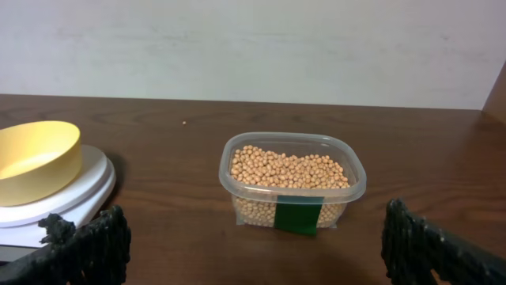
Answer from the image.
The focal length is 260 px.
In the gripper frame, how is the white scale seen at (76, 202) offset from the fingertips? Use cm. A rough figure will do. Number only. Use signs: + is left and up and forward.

(20, -11, 16)

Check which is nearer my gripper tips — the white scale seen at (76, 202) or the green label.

green label

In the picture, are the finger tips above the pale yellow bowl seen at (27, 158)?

no

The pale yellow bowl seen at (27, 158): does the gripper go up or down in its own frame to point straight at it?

down

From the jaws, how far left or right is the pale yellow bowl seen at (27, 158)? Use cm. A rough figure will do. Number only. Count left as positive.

28

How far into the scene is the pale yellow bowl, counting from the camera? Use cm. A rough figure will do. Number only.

32

